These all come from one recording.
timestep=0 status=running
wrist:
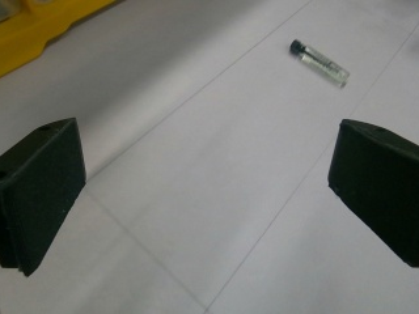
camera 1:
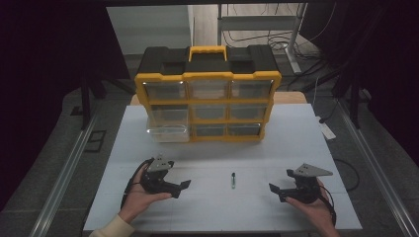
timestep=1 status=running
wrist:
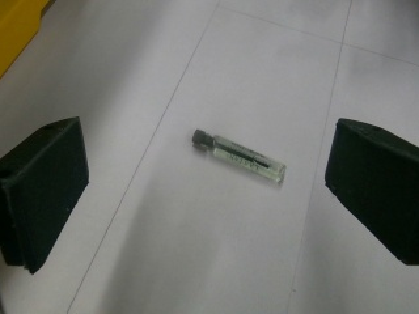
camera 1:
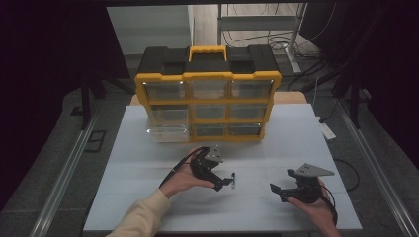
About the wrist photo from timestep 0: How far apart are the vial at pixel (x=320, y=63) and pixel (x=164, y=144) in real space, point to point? About 15.0 centimeters.
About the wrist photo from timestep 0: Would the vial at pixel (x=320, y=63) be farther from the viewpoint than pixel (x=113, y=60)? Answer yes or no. Yes.
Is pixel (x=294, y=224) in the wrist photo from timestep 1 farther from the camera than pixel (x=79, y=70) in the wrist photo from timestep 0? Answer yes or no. No.
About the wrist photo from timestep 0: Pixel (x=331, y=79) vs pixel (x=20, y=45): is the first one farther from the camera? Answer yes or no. Yes.
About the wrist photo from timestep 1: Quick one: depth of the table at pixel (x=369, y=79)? About 19.4 centimeters.
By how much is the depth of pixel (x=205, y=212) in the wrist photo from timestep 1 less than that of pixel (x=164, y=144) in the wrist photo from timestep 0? 3.0 centimeters.
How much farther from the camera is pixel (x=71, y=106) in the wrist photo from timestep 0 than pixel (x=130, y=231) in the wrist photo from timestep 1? 4.2 centimeters.
